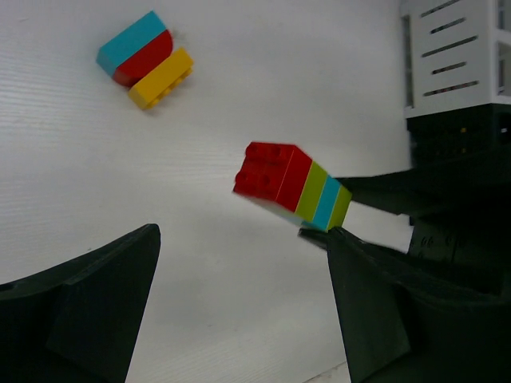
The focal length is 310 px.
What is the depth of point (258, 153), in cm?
16.7
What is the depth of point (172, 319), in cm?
32.6
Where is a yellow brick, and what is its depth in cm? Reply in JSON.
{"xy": [148, 92], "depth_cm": 27.8}
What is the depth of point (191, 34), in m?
0.329
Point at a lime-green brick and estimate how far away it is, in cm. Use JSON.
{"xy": [313, 187], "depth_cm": 17.9}
